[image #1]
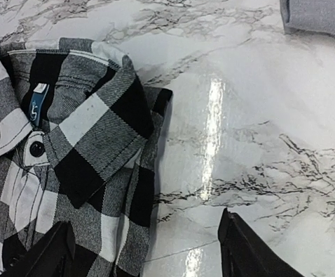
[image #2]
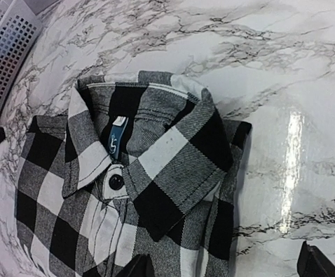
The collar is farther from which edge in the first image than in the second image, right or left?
right
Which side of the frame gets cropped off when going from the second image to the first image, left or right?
left
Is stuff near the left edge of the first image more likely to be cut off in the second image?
no
